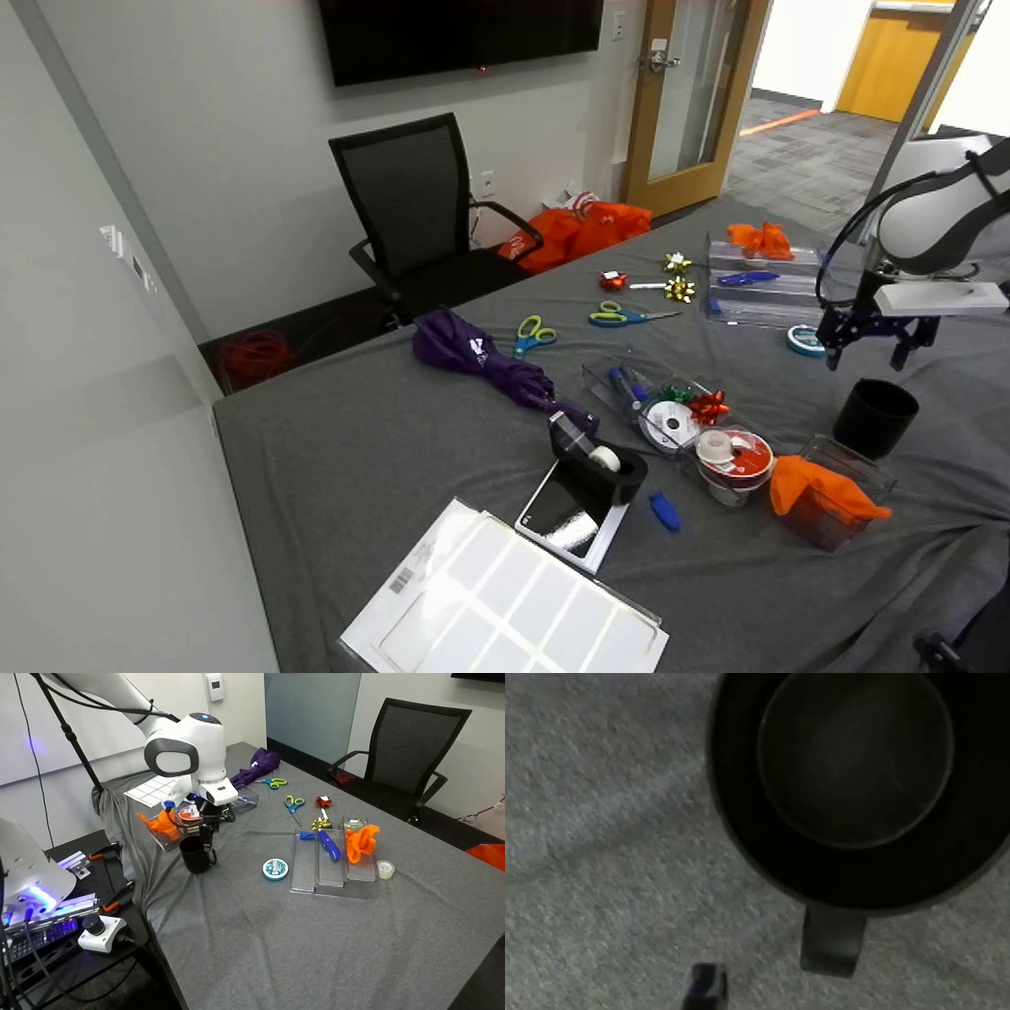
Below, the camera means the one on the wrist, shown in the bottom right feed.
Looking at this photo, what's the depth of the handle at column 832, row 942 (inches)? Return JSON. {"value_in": 7.0}
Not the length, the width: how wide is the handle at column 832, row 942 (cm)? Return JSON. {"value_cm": 1.7}
